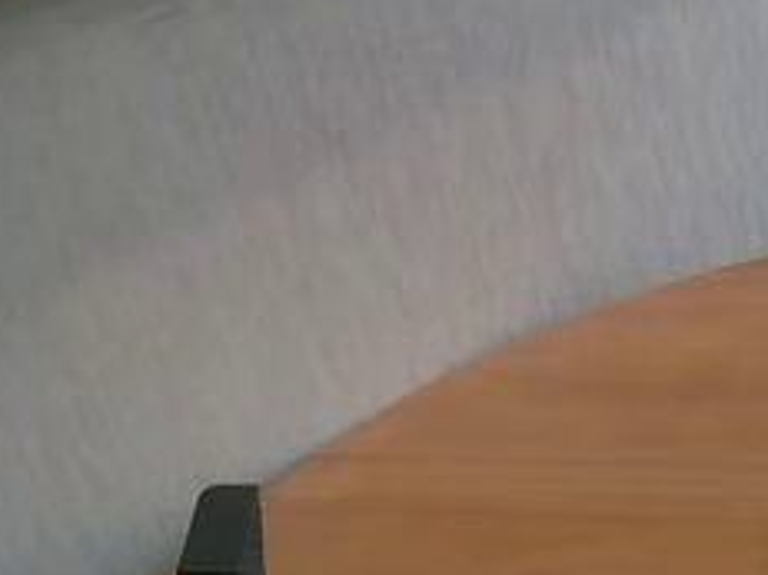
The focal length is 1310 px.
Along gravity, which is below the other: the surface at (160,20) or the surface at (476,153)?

The surface at (476,153).

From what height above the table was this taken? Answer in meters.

About 0.276 meters.

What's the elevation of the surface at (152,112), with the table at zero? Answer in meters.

About 0.170 meters.

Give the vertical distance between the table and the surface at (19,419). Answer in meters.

About 0.078 meters.

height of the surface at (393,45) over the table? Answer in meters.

About 0.155 meters.

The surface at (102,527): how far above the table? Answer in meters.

About 0.018 meters.

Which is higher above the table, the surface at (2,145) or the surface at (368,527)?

The surface at (2,145).

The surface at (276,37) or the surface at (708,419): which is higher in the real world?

The surface at (276,37).

